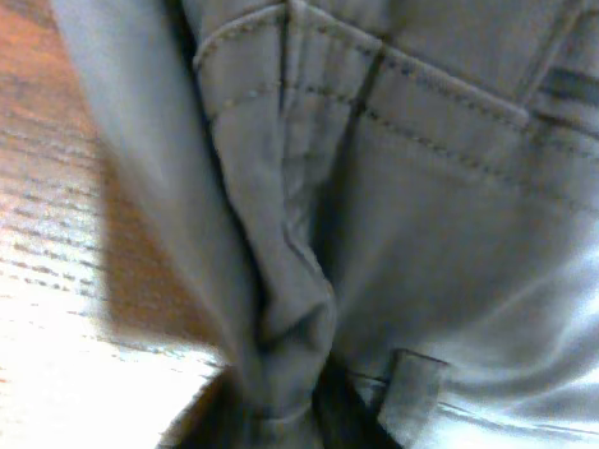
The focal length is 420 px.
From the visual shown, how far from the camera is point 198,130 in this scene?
0.07m

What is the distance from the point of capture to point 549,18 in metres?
0.08

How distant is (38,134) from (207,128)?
3.7 cm

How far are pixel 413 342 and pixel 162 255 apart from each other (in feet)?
0.20

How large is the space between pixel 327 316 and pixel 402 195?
0.094 ft

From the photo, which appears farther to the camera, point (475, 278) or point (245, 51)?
point (475, 278)

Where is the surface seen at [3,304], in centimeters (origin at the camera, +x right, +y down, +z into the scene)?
(-6.5, 1.7, 8.8)

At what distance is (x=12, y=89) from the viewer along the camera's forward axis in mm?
79

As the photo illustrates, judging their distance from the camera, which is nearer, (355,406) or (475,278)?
(355,406)

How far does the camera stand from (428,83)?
0.255ft

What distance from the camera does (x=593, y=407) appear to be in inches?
4.43

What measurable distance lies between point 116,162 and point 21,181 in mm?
20

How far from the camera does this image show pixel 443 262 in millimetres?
90

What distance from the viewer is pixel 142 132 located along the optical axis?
0.246 ft

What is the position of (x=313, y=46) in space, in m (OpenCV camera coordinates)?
(0.002, -0.031, 0.071)

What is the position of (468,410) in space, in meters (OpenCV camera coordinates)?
(0.043, 0.047, 0.107)

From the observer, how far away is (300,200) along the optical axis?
0.08 meters

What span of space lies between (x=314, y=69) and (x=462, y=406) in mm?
89

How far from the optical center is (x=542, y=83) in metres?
0.08

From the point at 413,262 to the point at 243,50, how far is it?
54 mm

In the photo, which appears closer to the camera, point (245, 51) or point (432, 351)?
point (245, 51)
